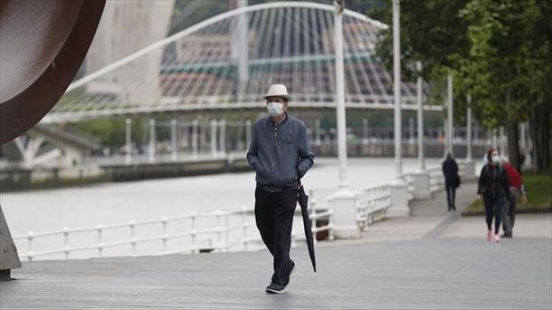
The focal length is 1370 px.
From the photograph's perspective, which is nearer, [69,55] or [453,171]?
[69,55]

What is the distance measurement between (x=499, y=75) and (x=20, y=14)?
29.0m

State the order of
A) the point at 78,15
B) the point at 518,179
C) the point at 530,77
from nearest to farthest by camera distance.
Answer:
the point at 78,15 < the point at 518,179 < the point at 530,77

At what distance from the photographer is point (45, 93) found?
496 inches

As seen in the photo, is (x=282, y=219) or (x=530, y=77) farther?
(x=530, y=77)

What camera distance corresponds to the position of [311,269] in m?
16.2

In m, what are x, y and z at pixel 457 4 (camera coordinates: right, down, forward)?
(6.10, -5.06, 46.00)

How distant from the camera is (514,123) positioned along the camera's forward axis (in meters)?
44.8

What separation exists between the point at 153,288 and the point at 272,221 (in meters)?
1.33

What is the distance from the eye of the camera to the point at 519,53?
130ft

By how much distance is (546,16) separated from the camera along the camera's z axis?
1587 inches

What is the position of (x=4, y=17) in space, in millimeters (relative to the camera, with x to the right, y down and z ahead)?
(-2518, -1274, 12719)

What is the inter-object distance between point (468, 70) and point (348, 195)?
1328 cm

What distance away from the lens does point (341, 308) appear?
1195cm

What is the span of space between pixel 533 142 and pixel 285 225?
2099 inches

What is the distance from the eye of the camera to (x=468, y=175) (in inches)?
3125

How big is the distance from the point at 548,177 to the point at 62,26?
46.2 m

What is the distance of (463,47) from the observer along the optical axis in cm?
4725

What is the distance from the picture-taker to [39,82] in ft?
41.1

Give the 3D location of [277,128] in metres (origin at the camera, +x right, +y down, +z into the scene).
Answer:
(0.01, -0.26, 13.20)

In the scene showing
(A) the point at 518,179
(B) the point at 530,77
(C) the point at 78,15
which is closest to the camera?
(C) the point at 78,15

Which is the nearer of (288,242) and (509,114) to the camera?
(288,242)

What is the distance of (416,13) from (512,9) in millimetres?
8766
